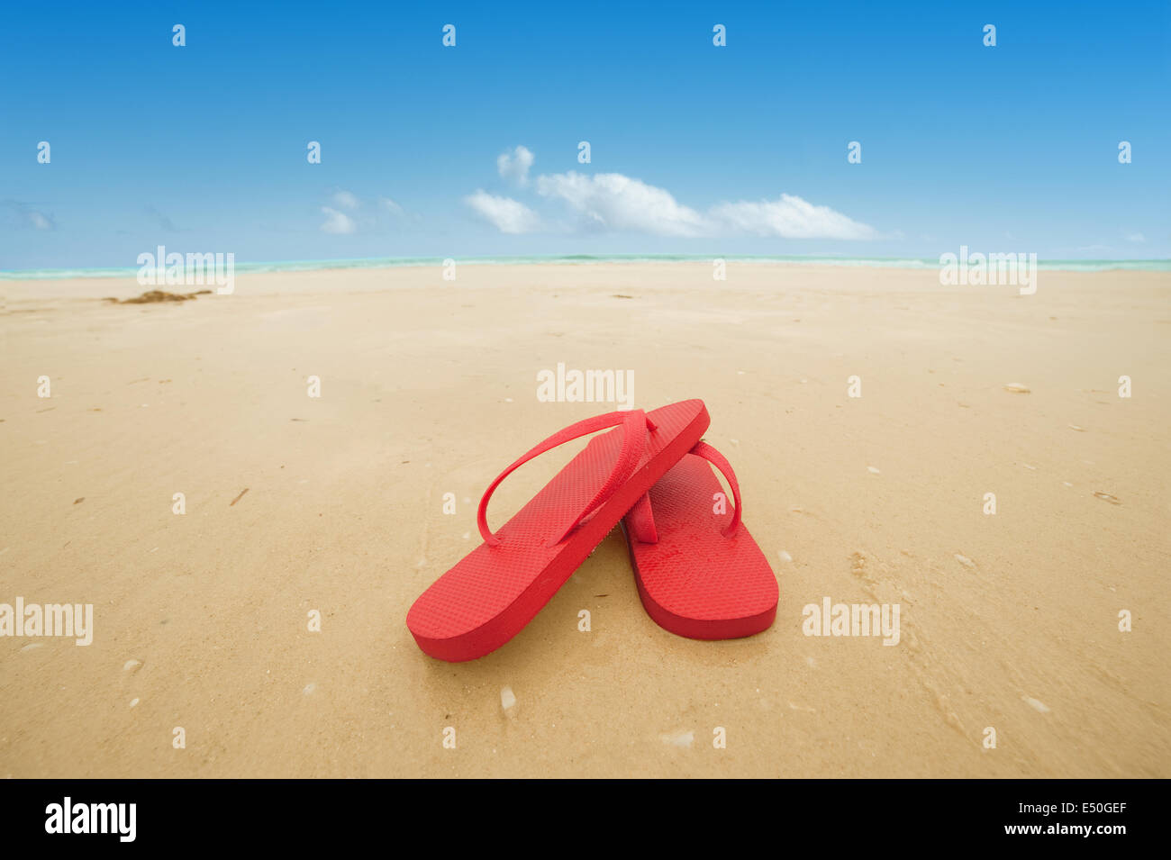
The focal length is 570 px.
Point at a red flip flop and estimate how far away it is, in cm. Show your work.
Location: (551, 529)
Endpoints: (425, 651), (702, 401)
Apparent span = sqrt((702 - 425)**2 + (651 - 401)**2) = 373 px
Real span ~ 24.0 cm
Distance from the camera = focal length * real span / apparent span = 570 * 24.0 / 373 = 36.7 cm
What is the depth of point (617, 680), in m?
0.32
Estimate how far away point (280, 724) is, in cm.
30.2
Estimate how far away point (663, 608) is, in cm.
34.4
